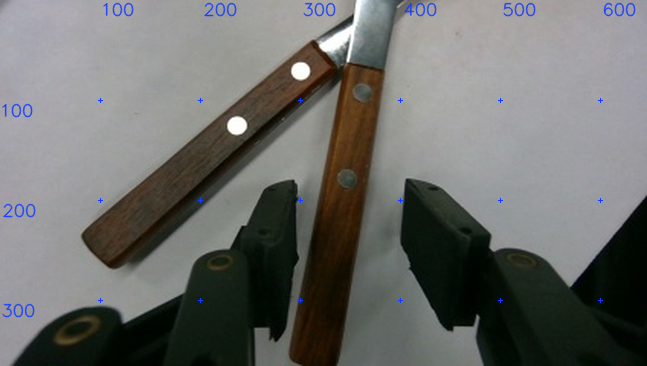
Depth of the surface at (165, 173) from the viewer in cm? Approximately 10.6 centimetres
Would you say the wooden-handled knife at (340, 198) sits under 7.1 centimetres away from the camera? No
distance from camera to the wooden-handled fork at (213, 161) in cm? Approximately 10.6 centimetres
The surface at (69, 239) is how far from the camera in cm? Approximately 11.2 centimetres
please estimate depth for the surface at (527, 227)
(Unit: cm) Approximately 11.6 centimetres
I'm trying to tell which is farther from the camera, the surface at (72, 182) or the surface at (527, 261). The surface at (72, 182)
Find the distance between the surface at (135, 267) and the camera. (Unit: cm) Approximately 11.2 centimetres
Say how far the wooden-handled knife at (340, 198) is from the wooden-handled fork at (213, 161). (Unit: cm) Approximately 4.3 centimetres
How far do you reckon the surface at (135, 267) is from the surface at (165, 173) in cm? Approximately 3.5 centimetres
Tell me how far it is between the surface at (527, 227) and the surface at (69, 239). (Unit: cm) Approximately 15.9 centimetres
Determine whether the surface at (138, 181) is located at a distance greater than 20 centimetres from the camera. No
